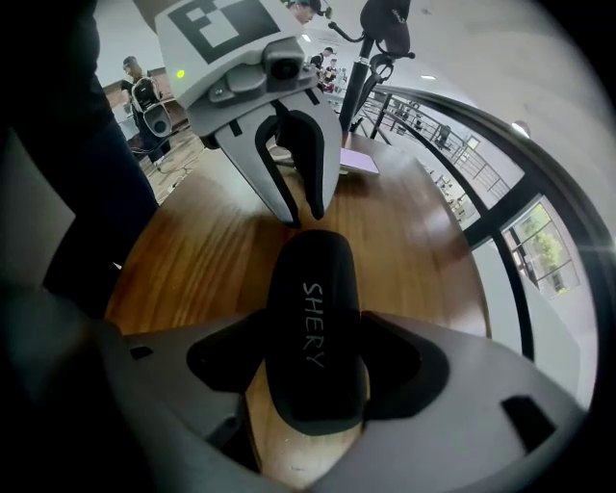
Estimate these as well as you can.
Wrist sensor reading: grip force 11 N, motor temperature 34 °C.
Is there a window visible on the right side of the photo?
Yes, there is a window on the right side.
I want to know how far the spot seen at [351, 159] is from the camera. In mm, please. Tell me briefly.
About 252 mm.
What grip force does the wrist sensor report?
The wrist sensor reports a grip force of 11 N.
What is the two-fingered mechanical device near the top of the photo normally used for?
Grasping and holding objects.
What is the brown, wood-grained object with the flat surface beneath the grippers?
A wooden table.
